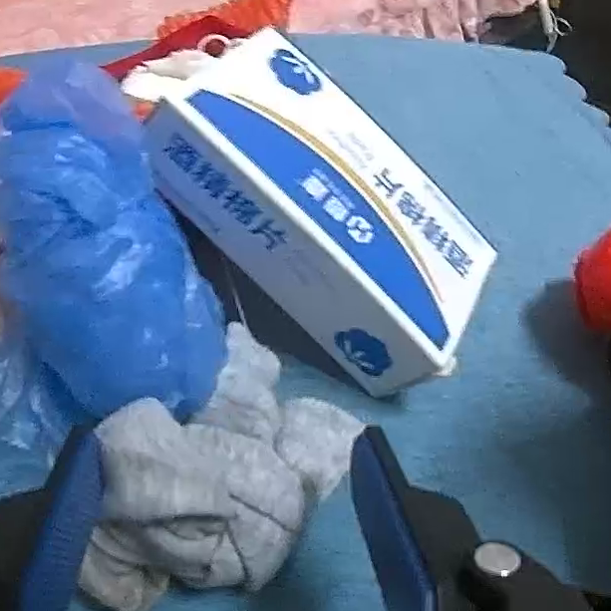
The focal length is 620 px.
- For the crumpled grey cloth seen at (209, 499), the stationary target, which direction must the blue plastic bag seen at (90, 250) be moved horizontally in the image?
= right
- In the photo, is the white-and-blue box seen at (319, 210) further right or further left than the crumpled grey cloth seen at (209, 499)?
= right
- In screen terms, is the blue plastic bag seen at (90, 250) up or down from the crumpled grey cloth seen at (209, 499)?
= up
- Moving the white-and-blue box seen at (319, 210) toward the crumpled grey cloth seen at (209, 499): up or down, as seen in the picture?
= down
